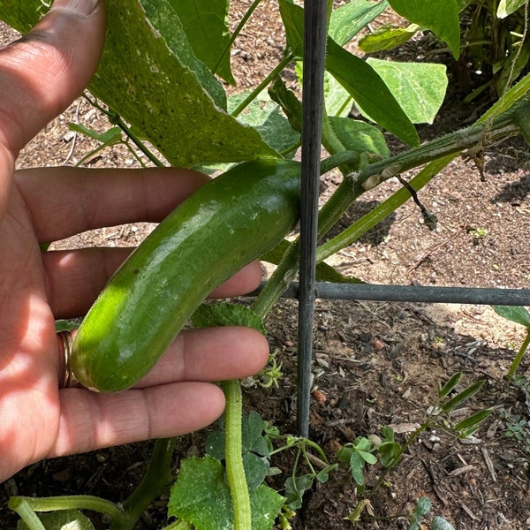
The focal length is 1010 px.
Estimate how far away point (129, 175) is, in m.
0.416
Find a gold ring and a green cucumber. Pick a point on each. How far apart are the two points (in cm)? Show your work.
Gold ring: at (66, 361), depth ≈ 41.6 cm
Green cucumber: at (183, 269), depth ≈ 34.0 cm
Gap in the image plane ≈ 6.6 cm
Depth gap = 41.6 - 34.0 = 7.6 cm
Straight-line distance = √(gap in the image plane² + depth gap²) = √(6.6² + 7.6²) = 10.1 cm
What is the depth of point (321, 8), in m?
0.309
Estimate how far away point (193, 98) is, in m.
0.340
